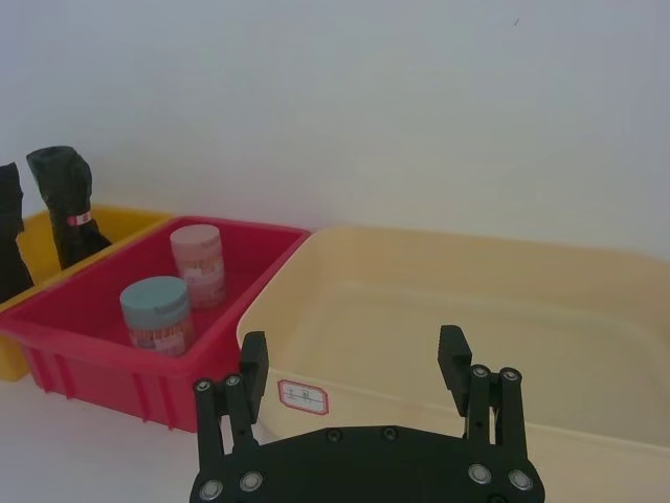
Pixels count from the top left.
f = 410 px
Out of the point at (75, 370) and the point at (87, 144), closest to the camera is the point at (75, 370).
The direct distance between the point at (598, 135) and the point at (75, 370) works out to 47.7 cm.
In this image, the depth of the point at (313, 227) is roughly 48.5 cm.
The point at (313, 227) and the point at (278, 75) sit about 16.9 cm from each other.
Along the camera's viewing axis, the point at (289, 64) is 41.6 cm out.
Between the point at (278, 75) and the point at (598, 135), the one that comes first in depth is the point at (598, 135).
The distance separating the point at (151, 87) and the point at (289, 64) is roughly 17.0 cm.
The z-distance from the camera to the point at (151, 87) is 46.4 cm.
